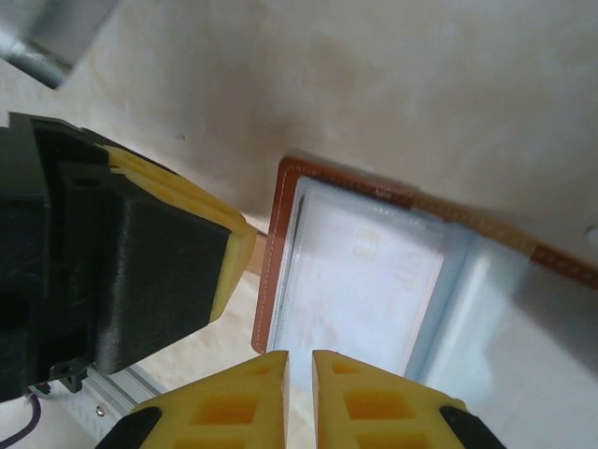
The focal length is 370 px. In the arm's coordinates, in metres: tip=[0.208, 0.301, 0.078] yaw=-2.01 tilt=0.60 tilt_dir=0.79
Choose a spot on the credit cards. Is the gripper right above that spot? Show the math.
Credit cards: at (360, 267)
Where the gripper would land: (379, 290)
Error right in the image ≈ -0.008 m
Error up in the image ≈ 0.008 m
Image right, in the arm's axes = (cos(yaw), sin(yaw)) = (cos(-2.01), sin(-2.01)) = (-0.425, -0.905)
Image up, in the arm's axes = (-sin(yaw), cos(yaw)) = (0.905, -0.425)
Move = error right * image right + error up * image up = -0.008 * (-0.425, -0.905) + 0.008 * (0.905, -0.425) = (0.011, 0.004) m
New position = tip + move = (0.208, 0.301) + (0.011, 0.004) = (0.219, 0.305) m
Distance to move = sqrt(0.011^2 + 0.004^2) = 0.012 m
Lined up (within 0.02 m)? 0.012 < 0.02, so yes
